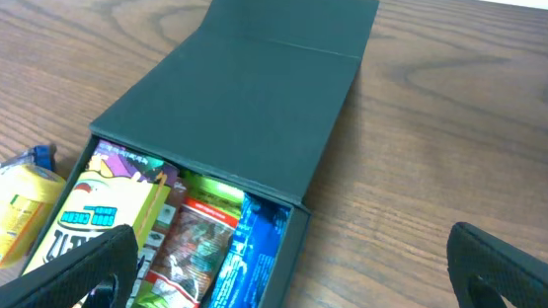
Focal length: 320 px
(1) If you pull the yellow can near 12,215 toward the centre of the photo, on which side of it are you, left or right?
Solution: right
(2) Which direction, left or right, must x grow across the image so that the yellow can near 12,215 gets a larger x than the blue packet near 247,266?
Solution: left
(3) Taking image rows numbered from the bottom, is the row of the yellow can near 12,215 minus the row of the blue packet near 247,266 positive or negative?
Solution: positive
